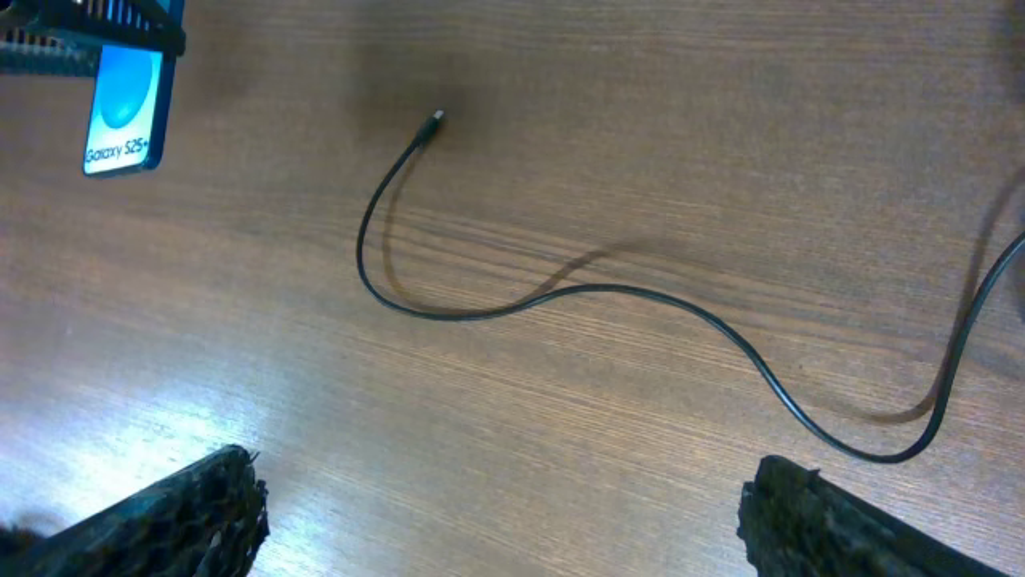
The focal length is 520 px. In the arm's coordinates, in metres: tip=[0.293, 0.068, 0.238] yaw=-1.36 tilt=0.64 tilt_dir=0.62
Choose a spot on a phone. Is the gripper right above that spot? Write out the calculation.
Phone: pixel (127, 109)
Spot straight below the gripper: (621, 401)
Error right in the picture ≈ -0.280 m
Error up in the picture ≈ 0.173 m
Picture right, in the arm's axes = (cos(yaw), sin(yaw)) = (cos(-1.36), sin(-1.36)) = (0.209, -0.978)
Picture up, in the arm's axes = (-sin(yaw), cos(yaw)) = (0.978, 0.209)
Move = error right * picture right + error up * picture up = -0.280 * (0.209, -0.978) + 0.173 * (0.978, 0.209) = (0.111, 0.310) m
Goal = tip + move = (0.293, 0.068) + (0.111, 0.310) = (0.404, 0.378) m
Distance to move = sqrt(0.111^2 + 0.310^2) = 0.329 m
Lined up (within 0.02 m)? 0.329 >= 0.02, so no
